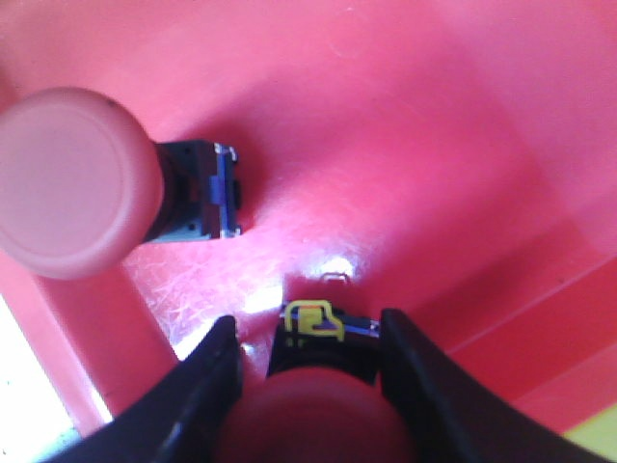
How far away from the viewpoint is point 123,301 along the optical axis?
0.168 m

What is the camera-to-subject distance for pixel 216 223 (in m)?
0.142

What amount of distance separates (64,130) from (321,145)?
0.089 m

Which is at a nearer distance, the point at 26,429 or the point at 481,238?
the point at 481,238

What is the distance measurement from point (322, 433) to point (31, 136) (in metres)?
0.080

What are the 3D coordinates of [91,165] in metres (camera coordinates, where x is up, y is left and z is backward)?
(0.011, 0.043, -0.095)

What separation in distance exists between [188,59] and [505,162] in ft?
0.384

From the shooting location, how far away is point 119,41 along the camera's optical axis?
6.95 inches

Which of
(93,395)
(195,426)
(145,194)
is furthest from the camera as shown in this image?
(93,395)

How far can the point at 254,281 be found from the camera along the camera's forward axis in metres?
0.168

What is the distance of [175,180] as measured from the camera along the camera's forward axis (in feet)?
0.394

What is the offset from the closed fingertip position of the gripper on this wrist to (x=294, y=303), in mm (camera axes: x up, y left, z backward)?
(5, 7, -37)

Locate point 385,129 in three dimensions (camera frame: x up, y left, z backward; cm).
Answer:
(3.1, -2.7, -16.3)

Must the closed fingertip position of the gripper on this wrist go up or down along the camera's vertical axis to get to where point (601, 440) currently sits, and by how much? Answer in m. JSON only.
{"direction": "down", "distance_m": 0.036}

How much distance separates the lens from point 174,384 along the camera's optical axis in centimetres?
8.3

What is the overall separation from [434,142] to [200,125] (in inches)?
3.26

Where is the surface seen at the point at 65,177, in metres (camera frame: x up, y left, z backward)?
(0.008, 0.048, -0.096)

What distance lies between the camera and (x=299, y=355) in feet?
0.476

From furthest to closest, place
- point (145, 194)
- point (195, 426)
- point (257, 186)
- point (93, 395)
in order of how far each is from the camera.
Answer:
point (257, 186), point (93, 395), point (145, 194), point (195, 426)

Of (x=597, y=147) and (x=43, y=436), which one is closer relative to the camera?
(x=597, y=147)

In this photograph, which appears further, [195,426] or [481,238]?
[481,238]

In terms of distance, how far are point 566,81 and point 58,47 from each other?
180 mm

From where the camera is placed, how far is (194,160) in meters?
0.132

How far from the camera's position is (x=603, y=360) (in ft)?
0.401

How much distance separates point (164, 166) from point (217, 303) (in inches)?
2.91

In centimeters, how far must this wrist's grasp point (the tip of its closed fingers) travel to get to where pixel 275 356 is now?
3.7

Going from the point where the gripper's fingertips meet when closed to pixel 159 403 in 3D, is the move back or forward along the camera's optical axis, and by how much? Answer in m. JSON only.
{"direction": "back", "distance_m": 0.040}
